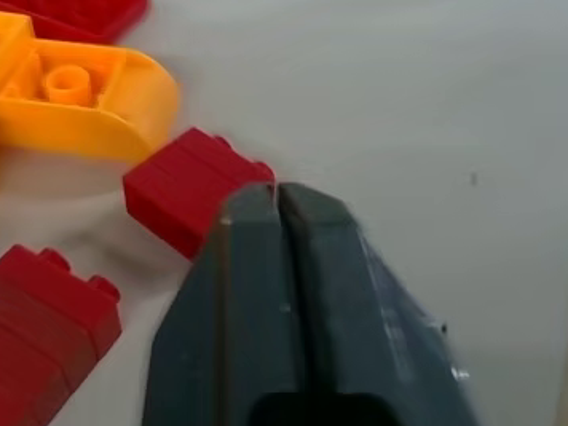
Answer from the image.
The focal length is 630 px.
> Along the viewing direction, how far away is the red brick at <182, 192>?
6.4 inches
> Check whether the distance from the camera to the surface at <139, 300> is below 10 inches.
yes
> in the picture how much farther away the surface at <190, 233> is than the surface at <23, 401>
1.4 inches
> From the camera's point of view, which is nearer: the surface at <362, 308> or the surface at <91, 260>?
the surface at <362, 308>
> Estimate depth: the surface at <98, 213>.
6.6 inches
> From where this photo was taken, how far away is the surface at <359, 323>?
2.6 inches
